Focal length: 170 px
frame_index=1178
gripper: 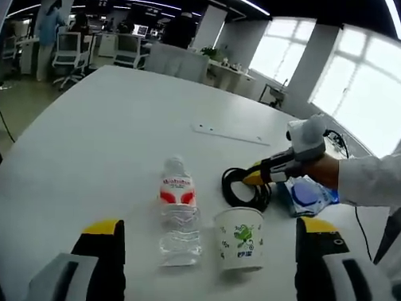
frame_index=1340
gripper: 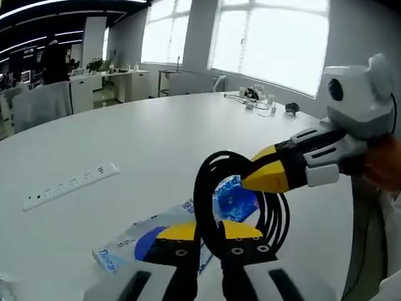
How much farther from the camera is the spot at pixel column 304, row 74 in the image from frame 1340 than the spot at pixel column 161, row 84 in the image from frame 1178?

88.3 cm

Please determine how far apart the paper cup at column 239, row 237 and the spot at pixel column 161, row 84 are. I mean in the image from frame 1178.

approx. 73.1 cm

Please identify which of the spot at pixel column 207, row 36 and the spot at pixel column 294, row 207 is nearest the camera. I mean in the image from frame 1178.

the spot at pixel column 294, row 207

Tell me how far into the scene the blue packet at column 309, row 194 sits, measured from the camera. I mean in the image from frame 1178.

approx. 37.8 cm

